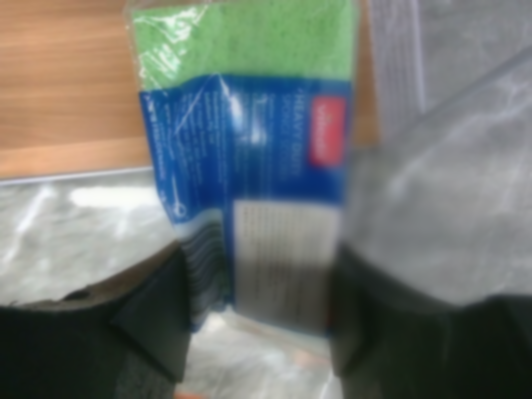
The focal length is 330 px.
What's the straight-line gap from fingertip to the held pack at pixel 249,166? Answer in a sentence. The held pack at pixel 249,166 sits 5.5 centimeters from the gripper's fingertips.
